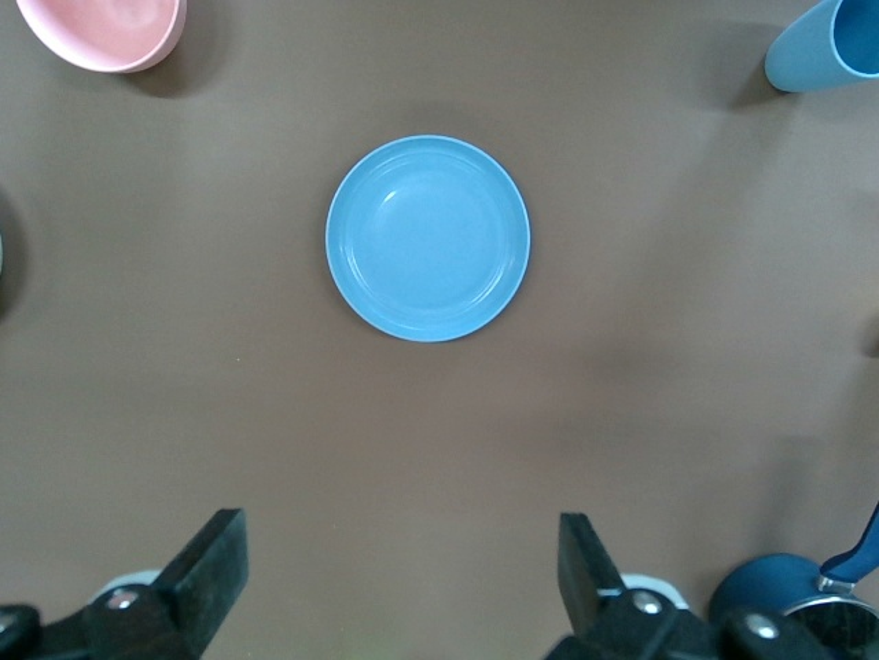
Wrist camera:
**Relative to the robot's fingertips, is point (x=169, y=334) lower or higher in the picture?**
higher

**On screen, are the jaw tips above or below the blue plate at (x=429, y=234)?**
below

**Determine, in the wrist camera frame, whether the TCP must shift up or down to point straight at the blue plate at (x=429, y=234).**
up

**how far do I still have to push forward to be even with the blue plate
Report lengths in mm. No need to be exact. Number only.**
384

